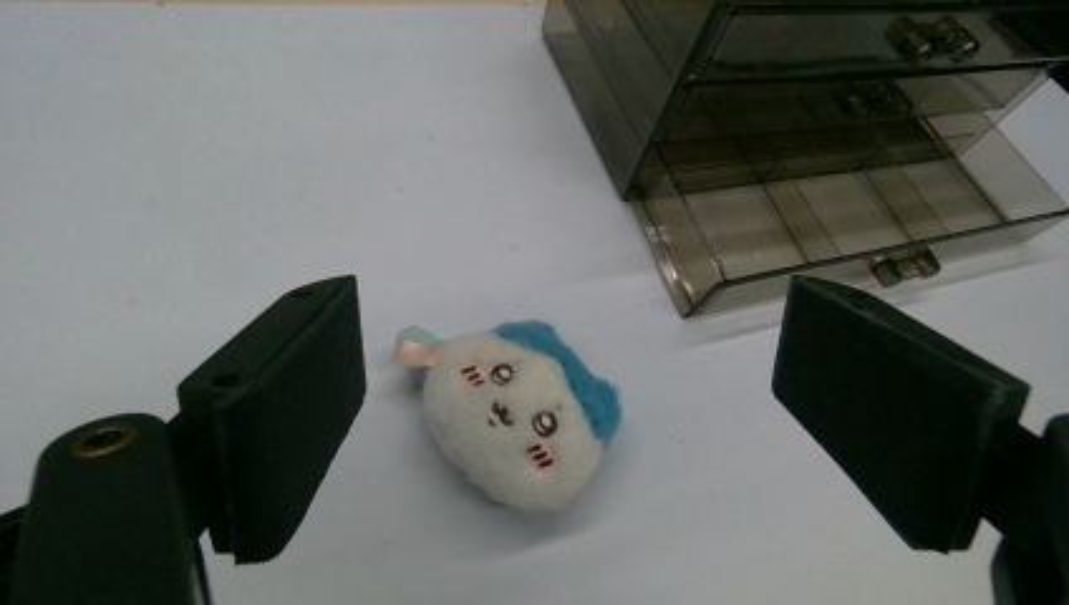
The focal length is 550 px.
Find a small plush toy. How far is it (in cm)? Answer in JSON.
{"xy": [520, 409], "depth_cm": 16.8}
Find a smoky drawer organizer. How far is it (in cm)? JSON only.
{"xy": [792, 119], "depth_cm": 25.0}
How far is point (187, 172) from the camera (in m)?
0.23
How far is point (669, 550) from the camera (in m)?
0.19
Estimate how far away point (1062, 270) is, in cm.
30.7
